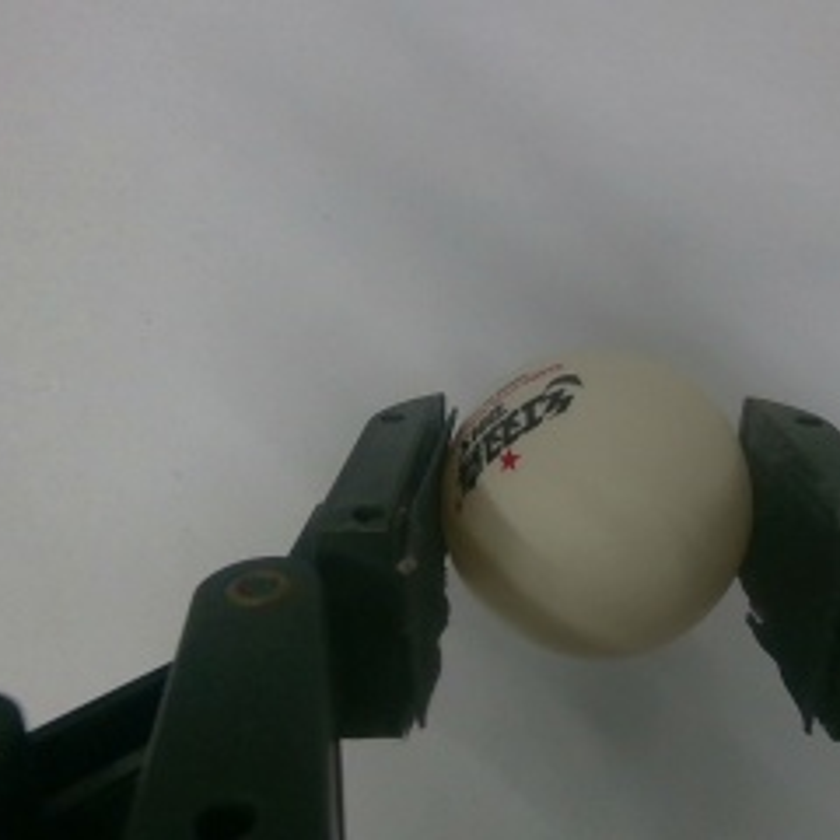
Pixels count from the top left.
Prompt: Set the gripper width for the white table tennis ball: how wide is it? No need to be exact. Tell me briefly.
Response: The physical width of the white table tennis ball comes out to 36 mm.

